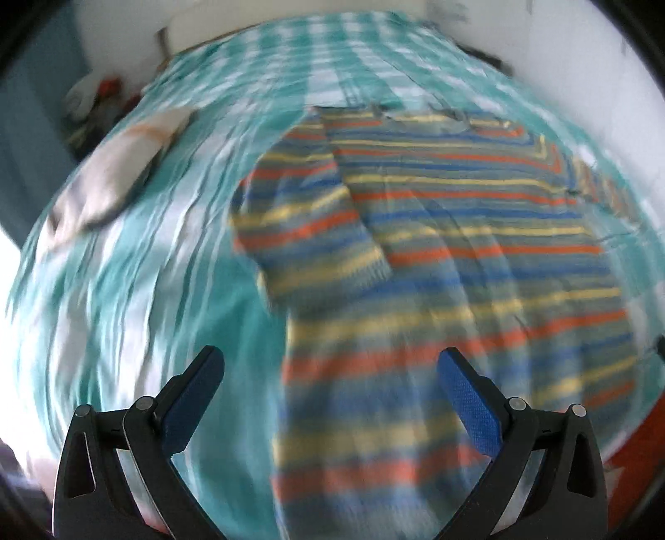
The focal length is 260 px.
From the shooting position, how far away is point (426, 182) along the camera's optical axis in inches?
10.09

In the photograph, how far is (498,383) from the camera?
13.9 centimetres

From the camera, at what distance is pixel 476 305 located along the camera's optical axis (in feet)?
0.57

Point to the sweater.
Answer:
[457, 270]

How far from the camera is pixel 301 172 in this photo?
0.27 m

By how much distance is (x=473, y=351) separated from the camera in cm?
15.5

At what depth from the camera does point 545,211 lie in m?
0.23

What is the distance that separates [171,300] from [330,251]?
152 mm

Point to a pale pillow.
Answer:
(112,178)

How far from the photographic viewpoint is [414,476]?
0.12m

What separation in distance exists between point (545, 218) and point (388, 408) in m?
0.28

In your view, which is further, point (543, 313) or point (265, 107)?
point (265, 107)

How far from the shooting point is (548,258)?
0.18m

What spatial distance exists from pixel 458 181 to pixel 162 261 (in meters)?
0.34

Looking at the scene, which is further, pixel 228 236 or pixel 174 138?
pixel 174 138

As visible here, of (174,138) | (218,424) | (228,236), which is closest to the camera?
(218,424)

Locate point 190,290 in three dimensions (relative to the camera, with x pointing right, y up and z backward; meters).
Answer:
(-0.126, -0.012, -0.205)

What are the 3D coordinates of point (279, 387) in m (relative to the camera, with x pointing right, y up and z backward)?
(-0.035, -0.074, -0.159)

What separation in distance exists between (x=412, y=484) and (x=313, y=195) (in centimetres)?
26.0
